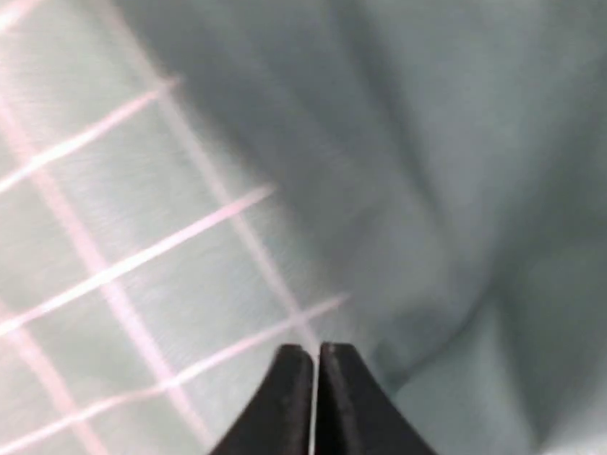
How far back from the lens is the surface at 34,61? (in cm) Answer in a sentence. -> The surface at 34,61 is at a depth of 18.4 cm.
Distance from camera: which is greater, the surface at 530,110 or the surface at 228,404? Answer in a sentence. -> Of the surface at 530,110 and the surface at 228,404, the camera is farther from the surface at 228,404.
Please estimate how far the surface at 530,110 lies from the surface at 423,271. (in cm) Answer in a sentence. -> A straight line from the surface at 530,110 to the surface at 423,271 would be 5.1 cm long.
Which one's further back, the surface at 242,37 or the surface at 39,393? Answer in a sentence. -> Of the surface at 242,37 and the surface at 39,393, the more distant from the viewpoint is the surface at 39,393.
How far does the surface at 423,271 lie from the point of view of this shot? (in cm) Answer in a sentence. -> The surface at 423,271 is at a depth of 18.0 cm.
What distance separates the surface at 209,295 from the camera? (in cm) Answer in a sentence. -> The estimated depth of the surface at 209,295 from the camera is 19.5 cm.
